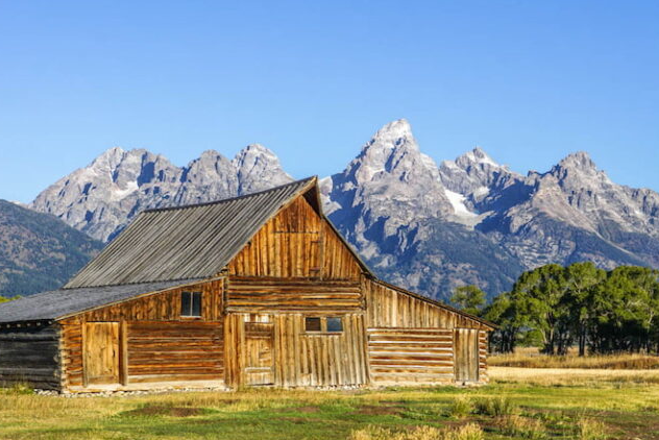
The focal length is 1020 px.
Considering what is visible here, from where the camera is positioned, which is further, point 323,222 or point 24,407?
point 323,222

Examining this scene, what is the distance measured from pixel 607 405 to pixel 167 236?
26716 millimetres

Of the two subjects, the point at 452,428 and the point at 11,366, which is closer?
the point at 452,428

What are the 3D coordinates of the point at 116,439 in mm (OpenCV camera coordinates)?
(-4834, 4978, 23140)

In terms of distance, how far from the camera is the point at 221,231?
158ft

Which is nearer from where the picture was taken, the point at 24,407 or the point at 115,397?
the point at 24,407

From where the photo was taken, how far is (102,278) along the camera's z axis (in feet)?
174

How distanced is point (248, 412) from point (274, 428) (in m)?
4.33

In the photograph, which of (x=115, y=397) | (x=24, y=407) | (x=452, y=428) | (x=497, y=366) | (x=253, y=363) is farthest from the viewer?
(x=497, y=366)

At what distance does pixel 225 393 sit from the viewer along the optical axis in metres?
38.5

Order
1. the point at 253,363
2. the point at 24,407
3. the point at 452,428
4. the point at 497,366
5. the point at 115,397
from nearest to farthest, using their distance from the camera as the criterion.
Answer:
the point at 452,428
the point at 24,407
the point at 115,397
the point at 253,363
the point at 497,366

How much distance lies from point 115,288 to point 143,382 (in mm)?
9259

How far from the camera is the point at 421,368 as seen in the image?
158 feet

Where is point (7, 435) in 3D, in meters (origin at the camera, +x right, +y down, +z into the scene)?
(-7.44, 4.98, 23.65)

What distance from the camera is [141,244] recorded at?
2137 inches

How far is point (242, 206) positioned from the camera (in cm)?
5033

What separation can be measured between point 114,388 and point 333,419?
14.1 m

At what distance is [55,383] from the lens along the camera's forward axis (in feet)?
127

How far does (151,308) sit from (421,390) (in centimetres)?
1192

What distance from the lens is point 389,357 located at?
47607 mm

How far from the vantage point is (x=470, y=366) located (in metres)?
49.0

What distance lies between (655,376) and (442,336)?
34.3ft

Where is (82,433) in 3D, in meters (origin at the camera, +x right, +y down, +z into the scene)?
(-5.83, 5.04, 24.14)
